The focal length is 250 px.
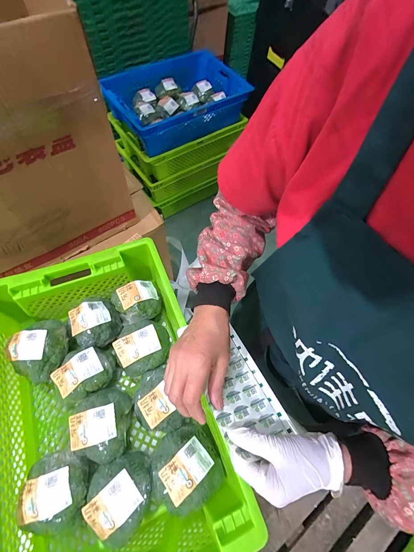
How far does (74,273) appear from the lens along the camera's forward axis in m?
0.599

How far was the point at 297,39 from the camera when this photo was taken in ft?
3.384

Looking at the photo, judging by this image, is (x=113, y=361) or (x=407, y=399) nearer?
(x=407, y=399)

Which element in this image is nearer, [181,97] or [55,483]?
[55,483]

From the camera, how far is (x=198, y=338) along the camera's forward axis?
317 mm

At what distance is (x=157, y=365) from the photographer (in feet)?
1.916

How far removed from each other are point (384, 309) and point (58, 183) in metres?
0.681

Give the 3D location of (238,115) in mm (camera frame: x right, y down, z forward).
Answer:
(148, -757, 1197)

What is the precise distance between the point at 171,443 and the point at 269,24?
1.503 m

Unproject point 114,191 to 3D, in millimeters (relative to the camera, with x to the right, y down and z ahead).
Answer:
(-262, -241, 725)

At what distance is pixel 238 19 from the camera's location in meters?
1.638

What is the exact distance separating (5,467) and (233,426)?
1.490 feet

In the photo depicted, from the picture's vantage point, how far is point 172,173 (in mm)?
1255

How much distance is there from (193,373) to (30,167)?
54.9 cm

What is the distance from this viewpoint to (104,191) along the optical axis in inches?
27.70

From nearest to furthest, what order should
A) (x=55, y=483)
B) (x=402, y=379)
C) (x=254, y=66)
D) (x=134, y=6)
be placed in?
(x=402, y=379), (x=55, y=483), (x=134, y=6), (x=254, y=66)

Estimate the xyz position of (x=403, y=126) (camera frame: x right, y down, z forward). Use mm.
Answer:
(131, -99, 169)

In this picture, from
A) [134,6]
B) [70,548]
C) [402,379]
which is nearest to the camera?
[402,379]

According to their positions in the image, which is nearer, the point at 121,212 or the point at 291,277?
the point at 291,277

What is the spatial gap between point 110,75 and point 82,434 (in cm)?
133.3

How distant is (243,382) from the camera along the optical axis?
0.364 m

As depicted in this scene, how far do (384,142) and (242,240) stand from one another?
23.1 cm

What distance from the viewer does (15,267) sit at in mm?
715
